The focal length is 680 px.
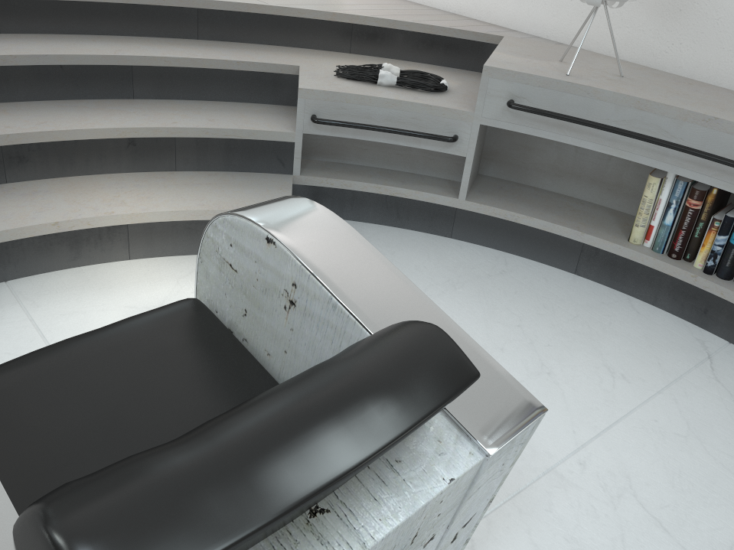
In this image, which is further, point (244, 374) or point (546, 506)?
point (546, 506)

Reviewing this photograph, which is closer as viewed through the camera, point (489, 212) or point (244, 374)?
point (244, 374)

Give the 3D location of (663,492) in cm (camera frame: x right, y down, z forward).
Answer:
(71, 52, 164)

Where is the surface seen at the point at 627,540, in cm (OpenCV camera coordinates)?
(57, 58, 150)

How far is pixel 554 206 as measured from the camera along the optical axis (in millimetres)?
2676

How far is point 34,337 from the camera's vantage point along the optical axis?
189cm

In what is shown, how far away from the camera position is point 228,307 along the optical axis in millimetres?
1331

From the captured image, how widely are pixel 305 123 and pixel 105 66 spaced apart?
81 centimetres

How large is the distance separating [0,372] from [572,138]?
1935mm

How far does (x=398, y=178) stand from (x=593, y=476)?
1.47m

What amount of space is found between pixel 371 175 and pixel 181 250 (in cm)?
83

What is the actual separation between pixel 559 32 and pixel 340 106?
115 cm

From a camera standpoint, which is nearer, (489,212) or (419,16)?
(489,212)

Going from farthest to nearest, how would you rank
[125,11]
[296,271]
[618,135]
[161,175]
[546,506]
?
[125,11]
[161,175]
[618,135]
[546,506]
[296,271]

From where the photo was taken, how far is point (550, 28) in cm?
301

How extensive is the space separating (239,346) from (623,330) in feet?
4.83

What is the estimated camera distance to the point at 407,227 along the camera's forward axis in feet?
9.00

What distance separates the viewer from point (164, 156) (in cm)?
252

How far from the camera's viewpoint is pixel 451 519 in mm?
1024

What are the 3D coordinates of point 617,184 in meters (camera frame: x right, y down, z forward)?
(1.00, -0.36, 2.68)

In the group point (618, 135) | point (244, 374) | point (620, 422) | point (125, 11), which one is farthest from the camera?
point (125, 11)

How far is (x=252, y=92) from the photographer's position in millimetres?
2818

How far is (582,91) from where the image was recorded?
2291 mm
